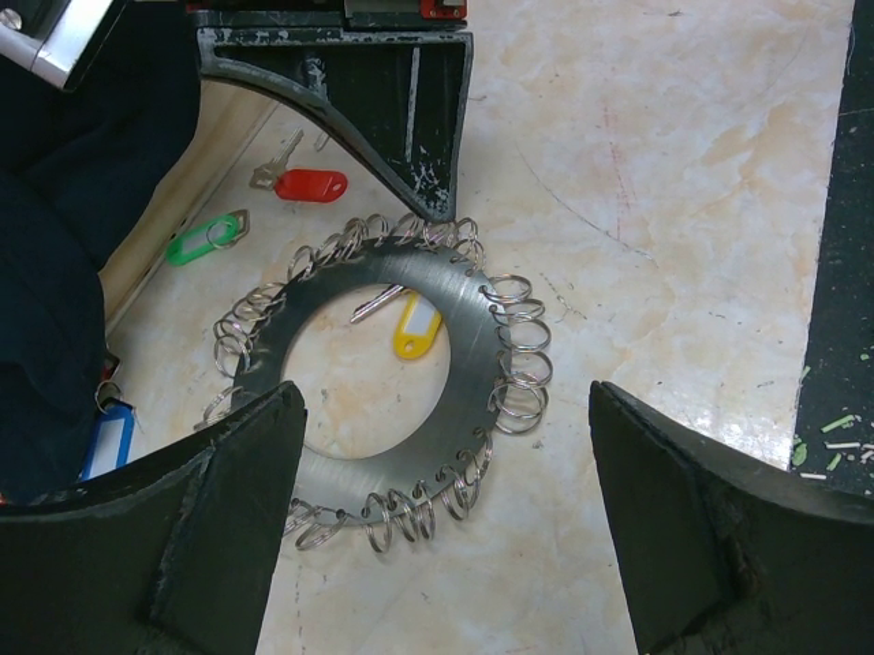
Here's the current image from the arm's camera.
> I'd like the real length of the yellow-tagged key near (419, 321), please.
Best guess, 1.2in.
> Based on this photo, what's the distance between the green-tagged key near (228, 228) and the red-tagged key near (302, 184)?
Best guess: 2.0in.
